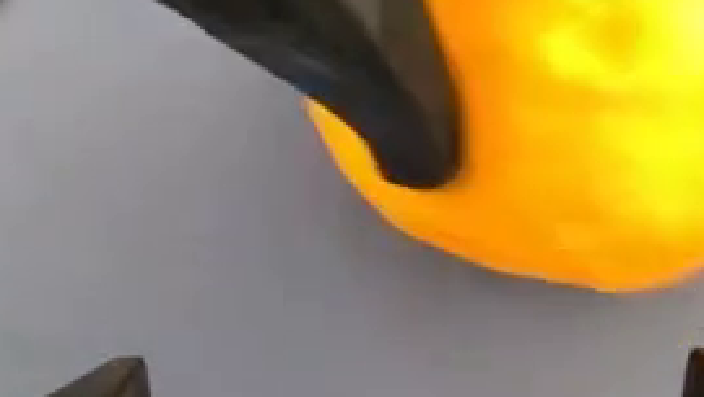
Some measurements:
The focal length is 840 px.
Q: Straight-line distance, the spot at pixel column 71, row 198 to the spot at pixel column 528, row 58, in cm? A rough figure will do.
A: ~9 cm
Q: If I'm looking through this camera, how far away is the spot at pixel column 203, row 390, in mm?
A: Estimated at 149 mm.
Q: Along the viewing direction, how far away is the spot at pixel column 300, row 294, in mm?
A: The spot at pixel column 300, row 294 sits about 155 mm away.
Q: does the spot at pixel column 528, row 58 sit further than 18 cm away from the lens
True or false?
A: False
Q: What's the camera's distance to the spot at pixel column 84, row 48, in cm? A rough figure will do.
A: 17 cm, roughly.
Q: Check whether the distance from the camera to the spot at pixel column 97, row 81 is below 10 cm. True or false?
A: False
